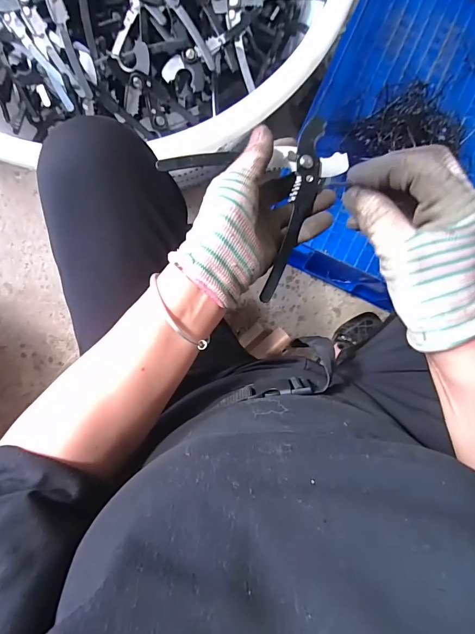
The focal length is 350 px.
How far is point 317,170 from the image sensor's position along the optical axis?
0.316 metres

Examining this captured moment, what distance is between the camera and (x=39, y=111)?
0.560m

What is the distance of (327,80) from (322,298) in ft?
1.273

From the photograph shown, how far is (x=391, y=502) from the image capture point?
161mm

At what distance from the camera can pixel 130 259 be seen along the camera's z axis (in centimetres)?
32.0

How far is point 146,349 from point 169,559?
13.9 centimetres

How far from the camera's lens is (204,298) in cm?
25.8

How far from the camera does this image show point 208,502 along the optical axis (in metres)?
0.161

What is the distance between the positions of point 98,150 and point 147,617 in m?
0.310

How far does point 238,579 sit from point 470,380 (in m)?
0.194

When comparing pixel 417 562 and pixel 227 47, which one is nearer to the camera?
pixel 417 562

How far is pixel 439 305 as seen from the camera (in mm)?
222

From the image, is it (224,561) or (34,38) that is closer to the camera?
(224,561)

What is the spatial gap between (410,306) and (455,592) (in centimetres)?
15.2

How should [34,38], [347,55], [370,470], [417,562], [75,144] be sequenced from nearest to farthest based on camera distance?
[417,562], [370,470], [75,144], [34,38], [347,55]

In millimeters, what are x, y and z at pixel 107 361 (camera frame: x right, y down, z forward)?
(-94, 33, 257)

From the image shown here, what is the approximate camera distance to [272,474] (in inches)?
6.88

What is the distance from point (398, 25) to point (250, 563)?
777 mm

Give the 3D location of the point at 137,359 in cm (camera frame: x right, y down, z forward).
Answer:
(-7.1, 3.0, 25.1)

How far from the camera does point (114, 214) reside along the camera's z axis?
308 millimetres

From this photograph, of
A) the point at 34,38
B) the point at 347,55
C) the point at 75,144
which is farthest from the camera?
the point at 347,55

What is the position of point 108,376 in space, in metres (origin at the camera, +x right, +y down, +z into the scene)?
(-0.092, 0.042, 0.251)

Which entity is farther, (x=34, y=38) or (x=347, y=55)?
(x=347, y=55)
